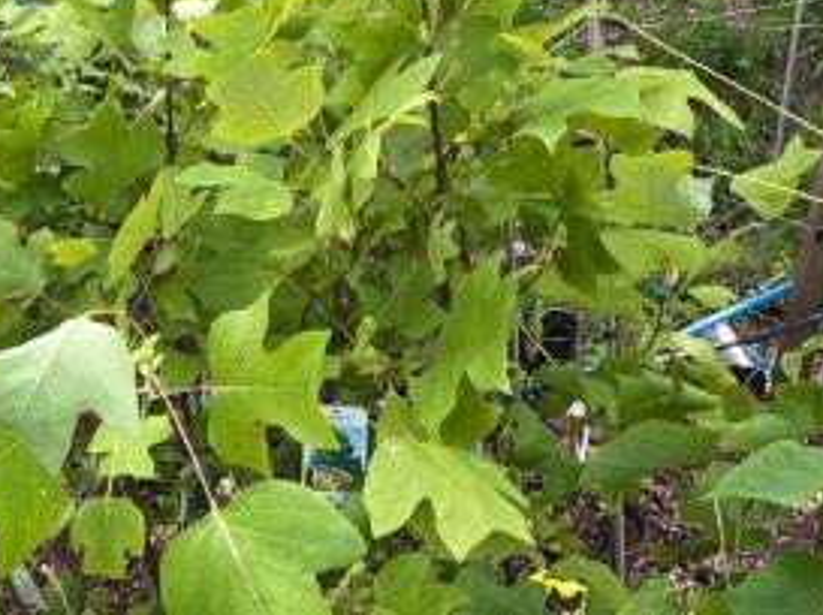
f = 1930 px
- How wide does the hand have to open to take the blue plastic object?
- ~0.1 feet.
- What's the range from the camera to the blue plastic object?
- ~13.6 feet.
